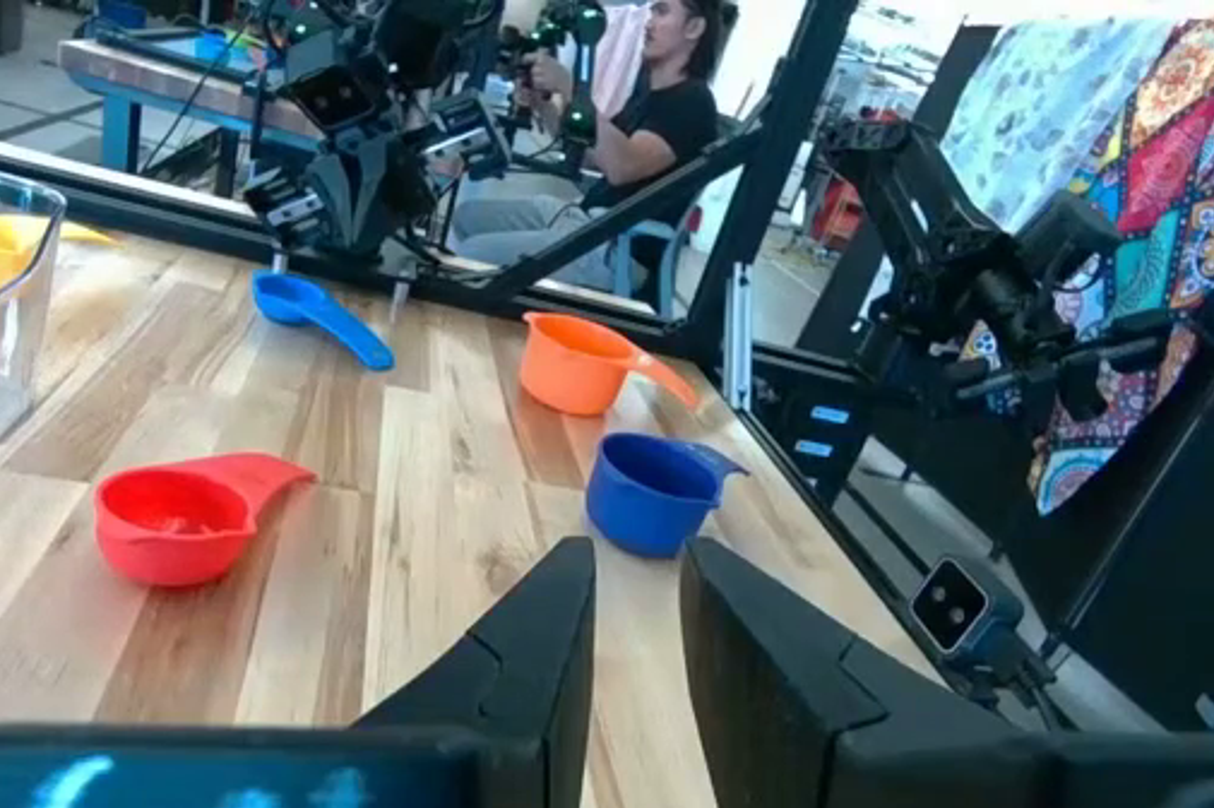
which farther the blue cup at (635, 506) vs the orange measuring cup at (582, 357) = The orange measuring cup
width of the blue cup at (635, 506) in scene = 7 centimeters
